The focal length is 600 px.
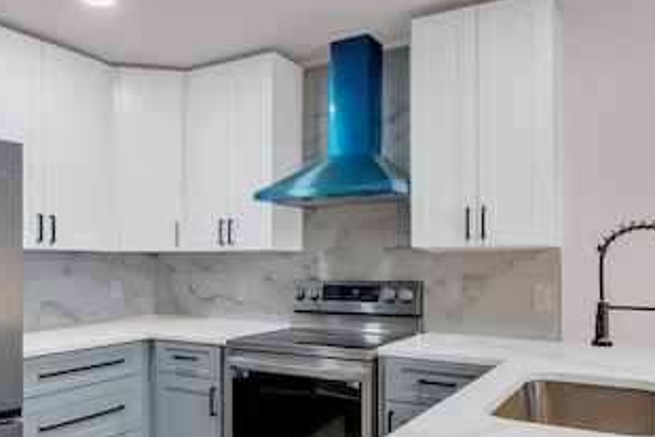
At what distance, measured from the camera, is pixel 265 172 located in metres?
3.19

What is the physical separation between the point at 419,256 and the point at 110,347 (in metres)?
1.59

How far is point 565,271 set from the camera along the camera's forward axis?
272 cm

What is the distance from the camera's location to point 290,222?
3276 millimetres

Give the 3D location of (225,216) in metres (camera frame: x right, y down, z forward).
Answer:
(-0.57, 0.00, 3.27)

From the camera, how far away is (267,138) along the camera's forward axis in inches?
126

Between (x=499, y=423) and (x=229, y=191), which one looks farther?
(x=229, y=191)

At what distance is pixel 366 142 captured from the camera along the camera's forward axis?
3.04 metres

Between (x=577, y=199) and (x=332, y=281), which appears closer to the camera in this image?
(x=577, y=199)

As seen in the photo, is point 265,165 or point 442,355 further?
point 265,165

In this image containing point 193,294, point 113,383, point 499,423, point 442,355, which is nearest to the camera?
point 499,423

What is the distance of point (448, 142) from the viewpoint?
8.84 feet

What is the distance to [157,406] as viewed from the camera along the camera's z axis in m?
2.97

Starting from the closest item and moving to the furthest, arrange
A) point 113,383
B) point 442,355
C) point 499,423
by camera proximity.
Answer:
point 499,423 < point 442,355 < point 113,383

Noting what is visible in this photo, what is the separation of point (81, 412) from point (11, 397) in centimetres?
48

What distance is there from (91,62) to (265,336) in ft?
5.78

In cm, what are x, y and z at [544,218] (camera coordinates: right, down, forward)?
(87, 1, 248)

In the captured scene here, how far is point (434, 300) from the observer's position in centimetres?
301

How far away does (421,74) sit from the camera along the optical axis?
9.07 ft

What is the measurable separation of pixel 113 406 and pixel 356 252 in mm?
1466

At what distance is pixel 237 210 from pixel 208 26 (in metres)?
0.94

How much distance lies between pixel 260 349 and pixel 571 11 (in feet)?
6.73

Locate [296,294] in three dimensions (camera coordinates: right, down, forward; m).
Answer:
(-0.18, 0.43, 3.29)
